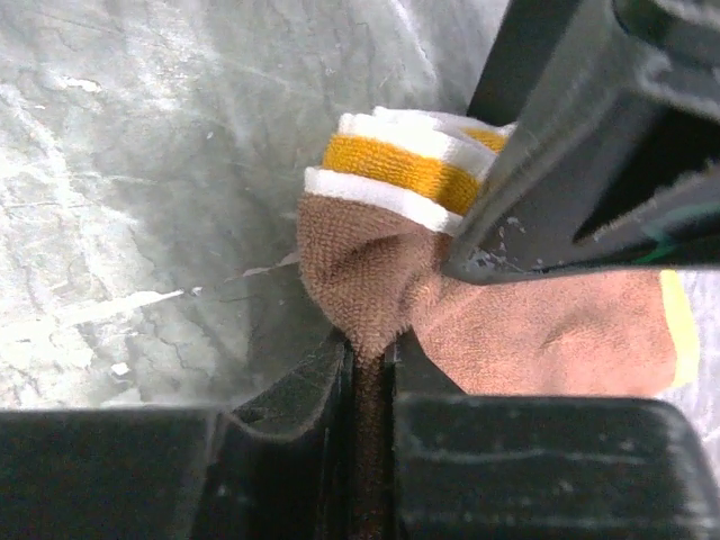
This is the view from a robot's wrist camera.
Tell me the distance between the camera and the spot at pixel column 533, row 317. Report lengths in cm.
17.9cm
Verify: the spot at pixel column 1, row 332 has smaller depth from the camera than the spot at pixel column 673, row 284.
yes
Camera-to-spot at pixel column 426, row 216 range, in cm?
12.0cm
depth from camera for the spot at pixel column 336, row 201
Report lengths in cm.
12.2cm
